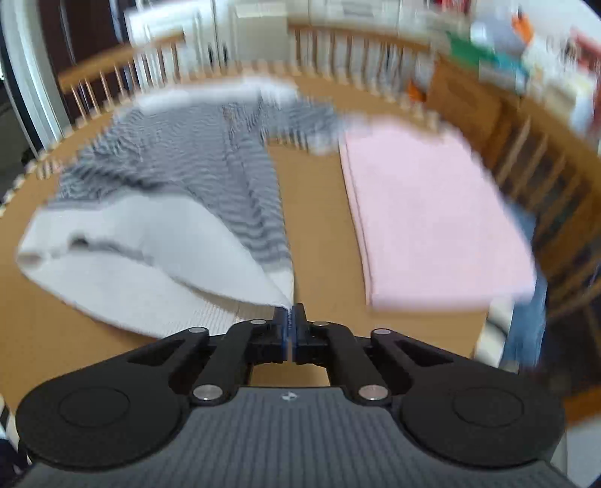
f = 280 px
Input: How far from the camera would you say pixel column 401, row 241 is? Round it.
Output: Estimated at 10 inches.
Input: How far from the camera would you say the folded pink towel @ column 432, row 210 is? Round it.
Output: Estimated at 11 inches.
Input: How far from the camera would you say pixel column 383, row 102 is? Round it.
Output: Estimated at 20 inches.
Input: How far from the camera would you say pixel column 232, row 189 is? Round it.
Output: Estimated at 12 inches.
